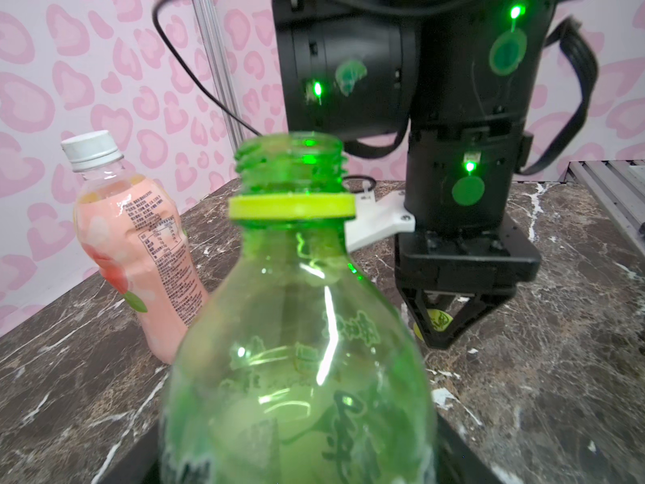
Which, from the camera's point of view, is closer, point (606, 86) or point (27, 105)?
point (27, 105)

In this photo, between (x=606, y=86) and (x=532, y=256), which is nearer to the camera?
(x=532, y=256)

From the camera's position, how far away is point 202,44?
627 mm

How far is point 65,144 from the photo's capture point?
0.16m

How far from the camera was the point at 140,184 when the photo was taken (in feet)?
0.63

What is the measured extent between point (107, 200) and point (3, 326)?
15.03 inches

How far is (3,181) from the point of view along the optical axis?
13.69 inches

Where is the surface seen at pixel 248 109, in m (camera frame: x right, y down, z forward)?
(-0.202, -0.332, 0.712)

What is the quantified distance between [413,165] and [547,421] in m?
0.20

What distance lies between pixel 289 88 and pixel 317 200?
74 millimetres

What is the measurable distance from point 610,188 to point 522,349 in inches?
13.89

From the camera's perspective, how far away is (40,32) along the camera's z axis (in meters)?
0.37

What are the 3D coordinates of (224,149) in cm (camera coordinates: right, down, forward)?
(-26.9, -23.7, 72.2)

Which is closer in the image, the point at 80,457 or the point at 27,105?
the point at 80,457

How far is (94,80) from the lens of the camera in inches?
17.21

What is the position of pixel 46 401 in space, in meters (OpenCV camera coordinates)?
(-0.278, 0.150, 0.252)

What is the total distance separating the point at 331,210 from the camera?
63 mm

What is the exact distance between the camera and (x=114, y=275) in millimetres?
192

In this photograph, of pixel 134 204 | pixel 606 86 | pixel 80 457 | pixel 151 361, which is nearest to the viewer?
pixel 134 204

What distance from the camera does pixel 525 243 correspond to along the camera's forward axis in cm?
15.2

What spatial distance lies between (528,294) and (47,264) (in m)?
0.66

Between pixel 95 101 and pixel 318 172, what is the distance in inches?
23.08

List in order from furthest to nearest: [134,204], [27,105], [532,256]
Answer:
[27,105]
[134,204]
[532,256]
